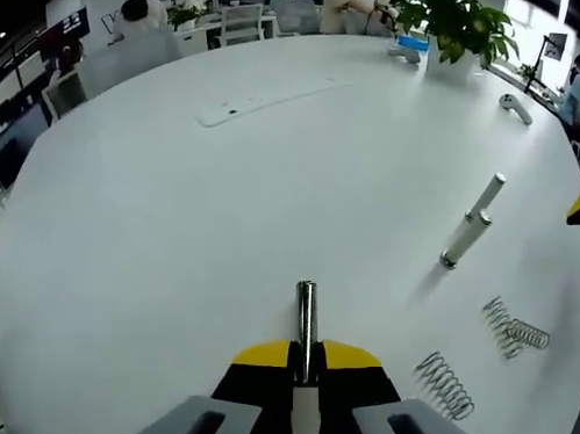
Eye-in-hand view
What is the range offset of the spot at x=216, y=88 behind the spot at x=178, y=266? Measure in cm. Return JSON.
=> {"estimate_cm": 23.5}
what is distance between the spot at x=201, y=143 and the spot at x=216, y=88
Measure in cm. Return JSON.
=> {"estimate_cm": 20.3}
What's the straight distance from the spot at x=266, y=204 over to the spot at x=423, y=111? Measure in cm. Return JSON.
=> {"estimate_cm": 33.6}
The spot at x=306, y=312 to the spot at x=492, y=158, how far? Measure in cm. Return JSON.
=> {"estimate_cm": 36.5}
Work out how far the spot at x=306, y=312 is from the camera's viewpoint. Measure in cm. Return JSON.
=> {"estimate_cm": 12.8}
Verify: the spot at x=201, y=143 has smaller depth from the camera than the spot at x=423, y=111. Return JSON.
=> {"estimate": true}
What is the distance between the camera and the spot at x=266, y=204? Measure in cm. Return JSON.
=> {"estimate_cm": 21.0}
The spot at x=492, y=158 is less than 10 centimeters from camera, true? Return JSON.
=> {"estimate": false}
